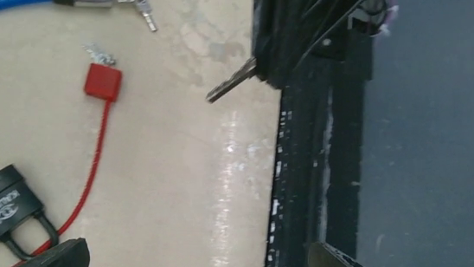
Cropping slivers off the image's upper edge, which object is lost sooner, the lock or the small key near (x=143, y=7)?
the small key

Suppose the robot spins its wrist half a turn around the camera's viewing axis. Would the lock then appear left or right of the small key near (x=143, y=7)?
right

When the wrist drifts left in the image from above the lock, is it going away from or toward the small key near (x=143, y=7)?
away from

